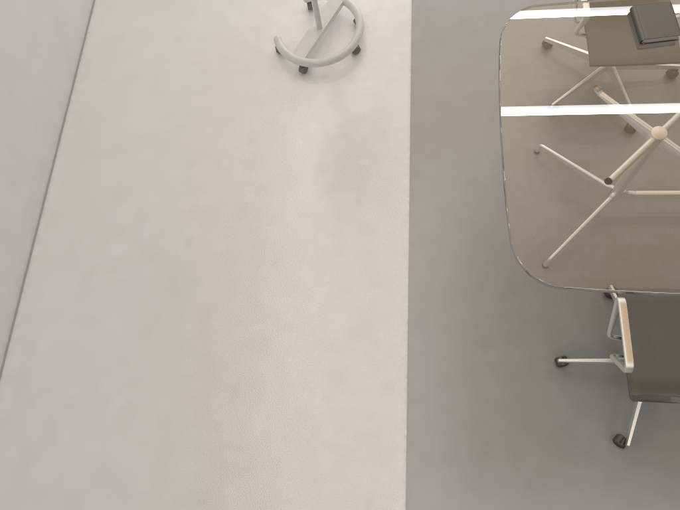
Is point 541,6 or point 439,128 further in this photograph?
point 439,128

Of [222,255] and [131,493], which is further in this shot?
[222,255]

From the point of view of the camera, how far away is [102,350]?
304cm

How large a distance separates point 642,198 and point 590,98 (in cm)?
48

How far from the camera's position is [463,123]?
327cm

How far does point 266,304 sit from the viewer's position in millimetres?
3030

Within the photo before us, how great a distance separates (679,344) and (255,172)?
2219 millimetres

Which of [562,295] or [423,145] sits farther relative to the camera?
[423,145]

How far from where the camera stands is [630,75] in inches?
96.0

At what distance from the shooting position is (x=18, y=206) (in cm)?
319

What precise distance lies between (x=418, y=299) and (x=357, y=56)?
155cm

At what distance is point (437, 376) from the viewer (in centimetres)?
280

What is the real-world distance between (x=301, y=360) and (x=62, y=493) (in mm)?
1295

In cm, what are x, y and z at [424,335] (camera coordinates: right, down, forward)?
(41, 39, 288)

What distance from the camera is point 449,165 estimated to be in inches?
126

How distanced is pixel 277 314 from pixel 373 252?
59cm

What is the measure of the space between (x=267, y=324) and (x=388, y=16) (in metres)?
2.02

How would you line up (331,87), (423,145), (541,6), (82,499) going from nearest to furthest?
1. (541,6)
2. (82,499)
3. (423,145)
4. (331,87)

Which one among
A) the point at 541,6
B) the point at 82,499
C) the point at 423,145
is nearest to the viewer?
the point at 541,6

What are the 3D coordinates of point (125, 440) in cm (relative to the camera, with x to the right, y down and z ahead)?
(-105, 90, 287)

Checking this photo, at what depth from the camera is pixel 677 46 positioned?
2.46m

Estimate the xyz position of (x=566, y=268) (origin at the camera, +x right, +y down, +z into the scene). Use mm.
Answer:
(841, 50, 2183)

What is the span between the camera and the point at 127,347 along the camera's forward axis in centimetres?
303
